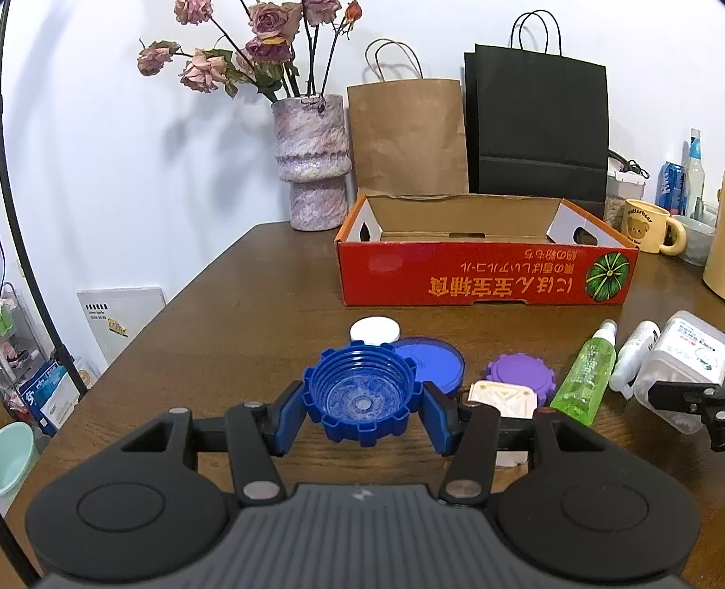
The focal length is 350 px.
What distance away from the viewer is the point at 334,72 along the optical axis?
56.8 cm

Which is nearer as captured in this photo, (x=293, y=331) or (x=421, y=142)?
(x=293, y=331)

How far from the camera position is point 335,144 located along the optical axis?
1.769ft

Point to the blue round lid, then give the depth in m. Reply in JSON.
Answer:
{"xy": [435, 361], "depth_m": 0.245}

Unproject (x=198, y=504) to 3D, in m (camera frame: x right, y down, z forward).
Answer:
(-0.030, 0.038, 0.049)

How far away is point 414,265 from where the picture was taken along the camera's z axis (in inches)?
12.79

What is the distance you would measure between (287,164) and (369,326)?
0.378 meters

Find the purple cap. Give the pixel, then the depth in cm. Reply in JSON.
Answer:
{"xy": [521, 373], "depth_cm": 22.1}

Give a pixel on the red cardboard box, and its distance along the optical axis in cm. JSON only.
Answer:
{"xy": [482, 278], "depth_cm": 32.3}

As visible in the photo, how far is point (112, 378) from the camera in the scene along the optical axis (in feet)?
0.876

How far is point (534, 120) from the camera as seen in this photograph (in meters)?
0.471

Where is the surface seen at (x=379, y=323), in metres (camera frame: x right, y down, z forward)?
(0.015, 0.025, 0.297)

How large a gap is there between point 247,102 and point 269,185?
191mm

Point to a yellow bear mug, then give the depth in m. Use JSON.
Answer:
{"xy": [646, 227], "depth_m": 0.442}

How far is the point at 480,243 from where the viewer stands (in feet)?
0.999

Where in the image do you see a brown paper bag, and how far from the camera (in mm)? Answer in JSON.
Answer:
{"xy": [408, 134], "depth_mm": 558}

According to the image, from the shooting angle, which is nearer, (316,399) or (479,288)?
(316,399)

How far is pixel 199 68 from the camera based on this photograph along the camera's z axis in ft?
1.256

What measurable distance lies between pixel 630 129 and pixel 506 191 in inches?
15.61

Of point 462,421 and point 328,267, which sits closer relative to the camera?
point 462,421

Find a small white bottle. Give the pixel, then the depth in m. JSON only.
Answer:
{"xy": [637, 354], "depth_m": 0.206}

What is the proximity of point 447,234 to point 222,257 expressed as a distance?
1.204ft

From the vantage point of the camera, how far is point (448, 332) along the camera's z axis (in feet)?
1.000
